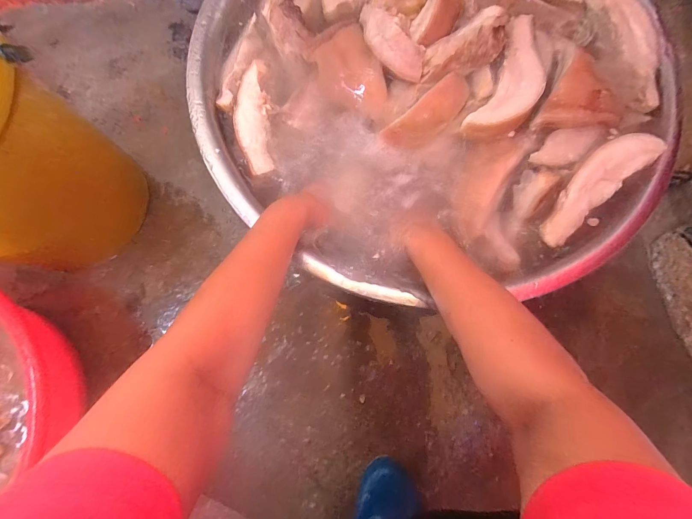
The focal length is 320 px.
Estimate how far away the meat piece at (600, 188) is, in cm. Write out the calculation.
Edges: (540, 237), (653, 135)
Physical size: about 19.1 cm
Size in the image = sqrt((653 - 540)^2 + (237 - 135)^2) = 152 px
Distance = focal length * physical size / size in the image = 320 * 19.1 / 152 = 40.2 cm
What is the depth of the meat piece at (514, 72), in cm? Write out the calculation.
Edges: (532, 16), (472, 139)
Physical size: about 18.4 cm
Size in the image = sqrt((532 - 472)^2 + (139 - 16)^2) = 137 px
Distance = focal length * physical size / size in the image = 320 * 18.4 / 137 = 43.0 cm
